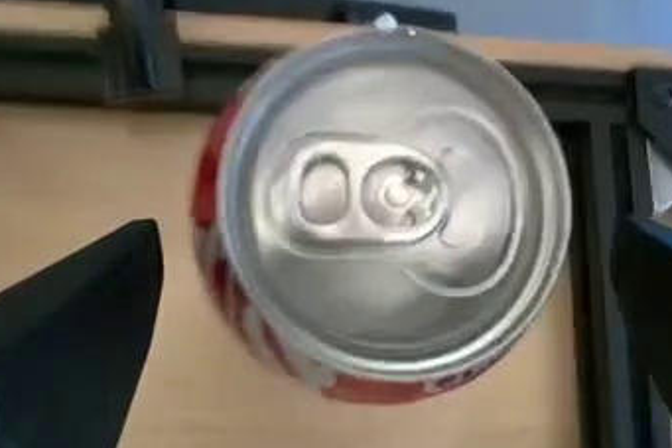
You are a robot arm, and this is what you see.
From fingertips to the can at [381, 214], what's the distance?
0.3 inches.
